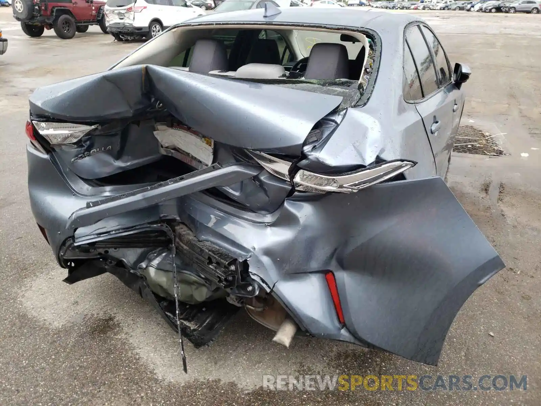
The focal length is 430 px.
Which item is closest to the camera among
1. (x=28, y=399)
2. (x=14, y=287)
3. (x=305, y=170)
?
(x=305, y=170)

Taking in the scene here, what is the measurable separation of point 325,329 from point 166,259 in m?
0.90

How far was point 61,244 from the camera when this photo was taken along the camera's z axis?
7.32 feet

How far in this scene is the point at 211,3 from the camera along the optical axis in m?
26.4

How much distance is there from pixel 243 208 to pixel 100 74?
33.9 inches

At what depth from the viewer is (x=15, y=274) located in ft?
9.66

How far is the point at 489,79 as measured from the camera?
9.97m

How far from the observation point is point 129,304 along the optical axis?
2.69 meters

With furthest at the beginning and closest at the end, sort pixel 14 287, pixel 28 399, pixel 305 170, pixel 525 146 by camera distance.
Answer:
pixel 525 146, pixel 14 287, pixel 28 399, pixel 305 170

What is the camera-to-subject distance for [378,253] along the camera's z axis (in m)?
1.76

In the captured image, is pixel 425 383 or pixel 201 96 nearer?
pixel 201 96

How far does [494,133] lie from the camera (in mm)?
6270

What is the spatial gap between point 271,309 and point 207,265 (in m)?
0.39

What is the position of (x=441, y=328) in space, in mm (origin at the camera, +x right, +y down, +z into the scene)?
(692, 505, 1749)

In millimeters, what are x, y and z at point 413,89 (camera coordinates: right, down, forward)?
(824, -654, 2502)

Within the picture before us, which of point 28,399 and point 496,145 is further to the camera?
point 496,145

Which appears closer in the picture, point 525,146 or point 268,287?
point 268,287

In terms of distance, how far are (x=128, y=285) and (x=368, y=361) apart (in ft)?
4.35

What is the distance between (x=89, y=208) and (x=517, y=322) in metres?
2.46

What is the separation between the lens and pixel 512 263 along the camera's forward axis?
3.16 m

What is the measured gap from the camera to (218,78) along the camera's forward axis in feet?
6.39

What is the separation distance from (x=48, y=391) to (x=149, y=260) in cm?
76

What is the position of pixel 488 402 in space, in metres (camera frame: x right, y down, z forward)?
(1.03, 0.94, 2.04)
